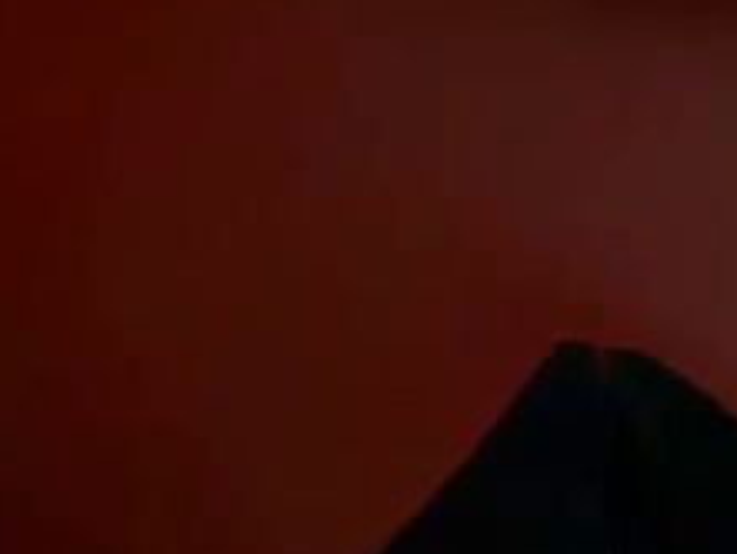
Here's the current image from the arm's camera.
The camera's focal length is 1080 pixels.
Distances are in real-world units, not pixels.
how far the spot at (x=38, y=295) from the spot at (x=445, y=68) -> 109 millimeters or so.
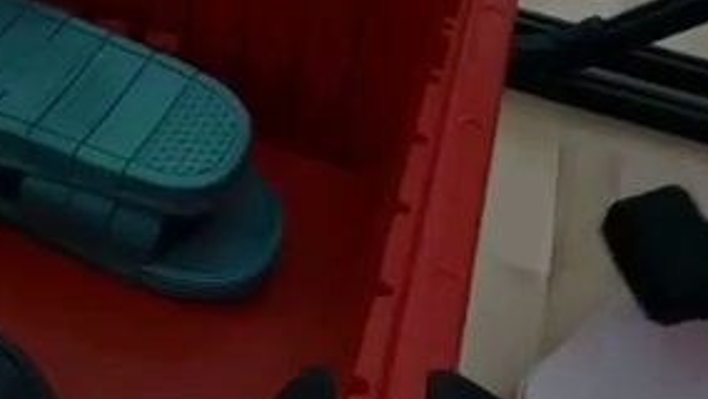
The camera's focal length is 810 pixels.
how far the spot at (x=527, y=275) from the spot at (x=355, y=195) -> 117 millimeters or so.
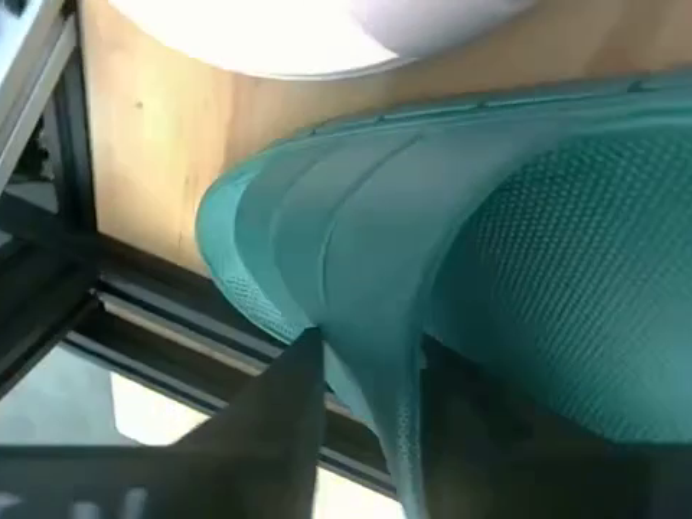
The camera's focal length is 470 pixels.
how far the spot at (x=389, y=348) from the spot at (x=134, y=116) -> 132 millimeters or so.
